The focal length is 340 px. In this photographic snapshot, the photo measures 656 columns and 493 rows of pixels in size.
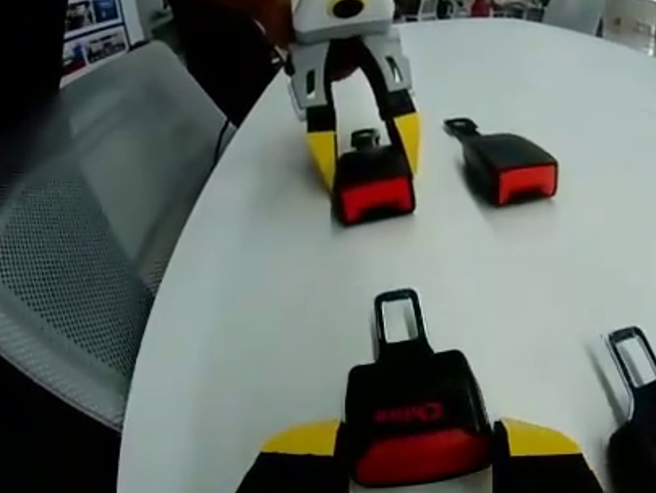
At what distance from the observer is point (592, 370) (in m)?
0.109

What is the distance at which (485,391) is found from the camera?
122 millimetres

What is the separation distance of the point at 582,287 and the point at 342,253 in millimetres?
141

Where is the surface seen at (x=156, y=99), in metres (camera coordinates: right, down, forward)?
(-0.245, -0.201, 0.401)

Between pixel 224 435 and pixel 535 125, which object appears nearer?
pixel 224 435

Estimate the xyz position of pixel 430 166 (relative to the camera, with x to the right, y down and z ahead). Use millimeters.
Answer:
(81, -67, 267)

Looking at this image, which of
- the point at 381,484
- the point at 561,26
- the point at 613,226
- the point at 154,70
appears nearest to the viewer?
the point at 381,484

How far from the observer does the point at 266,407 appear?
0.481 feet

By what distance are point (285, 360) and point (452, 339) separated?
82 millimetres

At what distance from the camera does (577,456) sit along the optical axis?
0.059 meters

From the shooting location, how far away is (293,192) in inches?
11.41

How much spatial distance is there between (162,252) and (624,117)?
0.612 m

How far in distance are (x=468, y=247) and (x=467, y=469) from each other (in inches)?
5.01

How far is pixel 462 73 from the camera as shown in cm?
48.3

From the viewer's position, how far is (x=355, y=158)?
245mm

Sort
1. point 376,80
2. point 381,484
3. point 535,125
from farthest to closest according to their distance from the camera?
point 535,125
point 376,80
point 381,484

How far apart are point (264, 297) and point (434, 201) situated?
129mm

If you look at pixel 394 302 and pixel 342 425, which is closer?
pixel 342 425

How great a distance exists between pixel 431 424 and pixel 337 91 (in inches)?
20.77

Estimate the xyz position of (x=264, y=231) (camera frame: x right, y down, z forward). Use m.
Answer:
(-0.048, -0.012, 0.257)

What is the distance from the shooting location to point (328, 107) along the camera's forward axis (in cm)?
25.0

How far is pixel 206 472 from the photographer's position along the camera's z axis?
128 mm

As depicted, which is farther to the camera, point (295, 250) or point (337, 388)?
point (295, 250)
